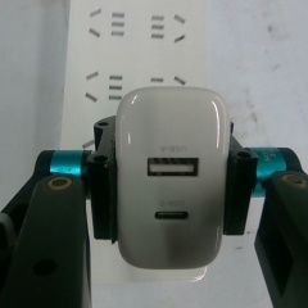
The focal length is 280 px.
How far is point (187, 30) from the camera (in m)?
0.179
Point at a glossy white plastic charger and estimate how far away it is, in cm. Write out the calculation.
Location: (172, 173)
Endpoints: (172, 87), (172, 268)
Size in the image = 268 - 87 = 181 px
Actual size ≈ 5.8 cm
Depth = focal length * actual size / size in the image = 280 * 5.8 / 181 = 9.0 cm
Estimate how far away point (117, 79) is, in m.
0.170
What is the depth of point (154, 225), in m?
0.089
